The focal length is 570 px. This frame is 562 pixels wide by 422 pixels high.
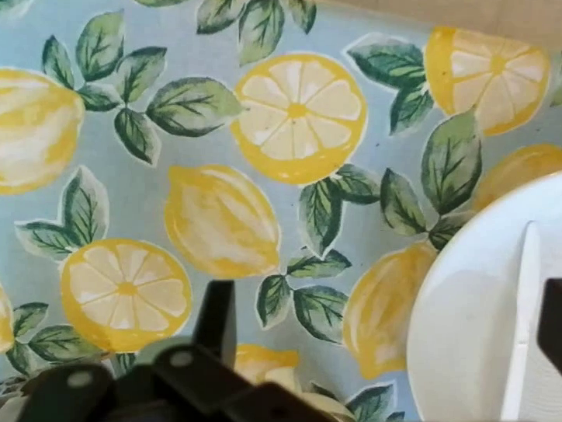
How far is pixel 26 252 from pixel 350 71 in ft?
0.728

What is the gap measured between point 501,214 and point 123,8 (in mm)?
242

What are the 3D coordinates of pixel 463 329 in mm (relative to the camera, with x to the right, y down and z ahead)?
(113, 73, 350)

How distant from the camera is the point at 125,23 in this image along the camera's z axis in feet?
1.047

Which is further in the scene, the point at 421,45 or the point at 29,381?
the point at 29,381

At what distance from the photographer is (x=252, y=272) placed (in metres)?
0.350

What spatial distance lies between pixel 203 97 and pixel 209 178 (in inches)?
1.83

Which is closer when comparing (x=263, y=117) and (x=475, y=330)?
(x=263, y=117)

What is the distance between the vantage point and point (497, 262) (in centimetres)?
34.2

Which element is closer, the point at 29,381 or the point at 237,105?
the point at 237,105

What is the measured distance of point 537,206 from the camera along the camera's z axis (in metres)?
0.333

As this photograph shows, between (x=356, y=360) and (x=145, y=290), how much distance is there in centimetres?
14.1

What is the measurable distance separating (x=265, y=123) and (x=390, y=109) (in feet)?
0.241

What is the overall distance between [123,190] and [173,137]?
0.145 ft

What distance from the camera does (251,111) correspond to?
330 millimetres

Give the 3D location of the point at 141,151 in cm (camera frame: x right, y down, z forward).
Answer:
(-8.1, -3.5, 33.4)

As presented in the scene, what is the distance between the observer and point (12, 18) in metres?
0.319

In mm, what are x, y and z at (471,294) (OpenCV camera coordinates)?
(116, 51, 345)

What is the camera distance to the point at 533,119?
33.7 cm

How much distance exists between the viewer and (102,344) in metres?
0.358

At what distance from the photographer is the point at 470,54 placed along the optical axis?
33.0 centimetres
